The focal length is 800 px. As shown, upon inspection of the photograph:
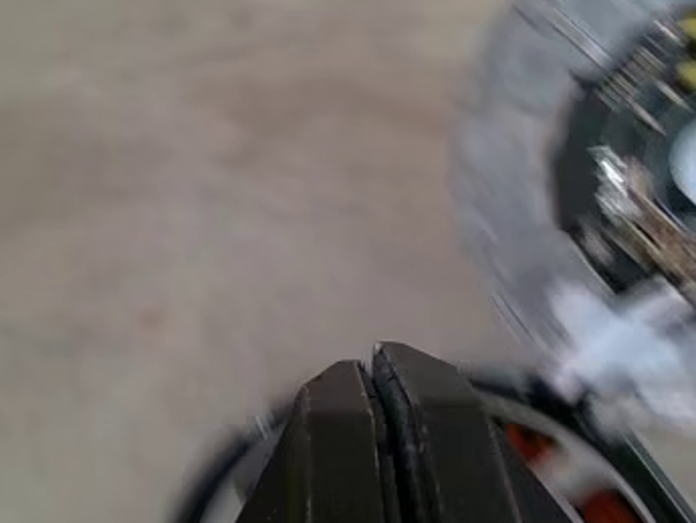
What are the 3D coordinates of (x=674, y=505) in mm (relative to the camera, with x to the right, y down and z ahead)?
(56, 42, 136)

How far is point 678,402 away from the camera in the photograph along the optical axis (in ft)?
0.460

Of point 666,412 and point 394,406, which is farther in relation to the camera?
point 666,412

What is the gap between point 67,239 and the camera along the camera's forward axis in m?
0.237

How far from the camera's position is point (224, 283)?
0.706ft

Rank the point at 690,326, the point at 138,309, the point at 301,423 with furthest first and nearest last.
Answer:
the point at 138,309 → the point at 690,326 → the point at 301,423

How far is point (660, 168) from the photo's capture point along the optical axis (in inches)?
5.51

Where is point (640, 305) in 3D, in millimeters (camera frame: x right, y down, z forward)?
(50, 8, 140)

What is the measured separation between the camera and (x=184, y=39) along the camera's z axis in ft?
1.034

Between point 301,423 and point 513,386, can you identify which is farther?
point 513,386

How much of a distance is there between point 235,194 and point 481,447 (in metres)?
0.181

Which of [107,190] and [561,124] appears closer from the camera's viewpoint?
[561,124]

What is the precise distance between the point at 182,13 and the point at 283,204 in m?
0.139

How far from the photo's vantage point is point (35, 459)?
181mm

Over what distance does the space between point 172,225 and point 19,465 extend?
8.5cm

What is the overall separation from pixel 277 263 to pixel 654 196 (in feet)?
0.348

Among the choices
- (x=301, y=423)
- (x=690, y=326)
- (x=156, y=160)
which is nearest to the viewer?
(x=301, y=423)

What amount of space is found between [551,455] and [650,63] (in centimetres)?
6.9

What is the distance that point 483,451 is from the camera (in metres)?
0.070

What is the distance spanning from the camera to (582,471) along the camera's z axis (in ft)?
0.458

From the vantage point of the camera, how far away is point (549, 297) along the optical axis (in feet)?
0.484

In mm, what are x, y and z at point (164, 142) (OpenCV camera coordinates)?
(-62, -40, 266)

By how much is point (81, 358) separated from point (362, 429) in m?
0.148
